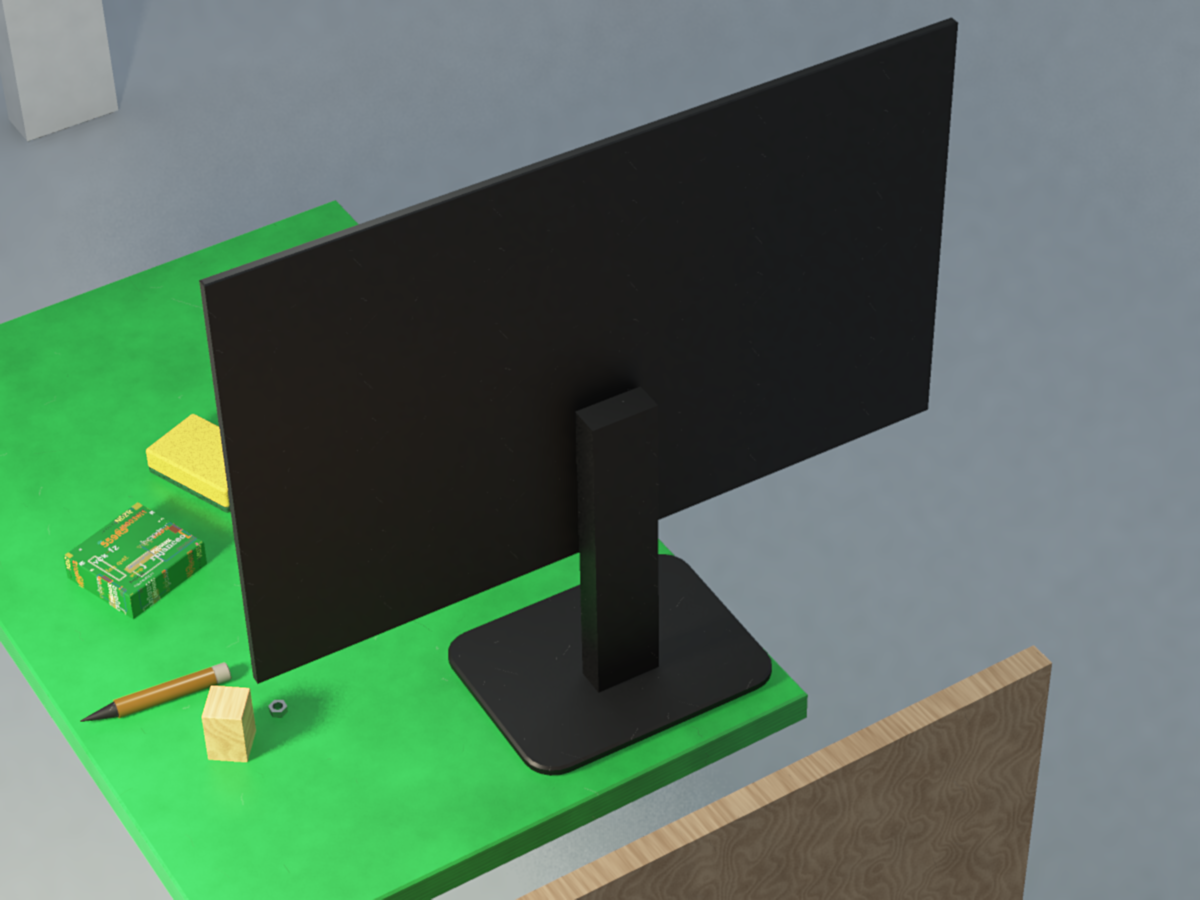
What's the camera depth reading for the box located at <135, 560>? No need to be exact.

About 2.3 m.

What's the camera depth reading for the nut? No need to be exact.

About 2.2 m.

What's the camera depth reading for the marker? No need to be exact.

About 2.2 m.

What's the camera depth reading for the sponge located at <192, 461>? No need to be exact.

About 2.4 m.

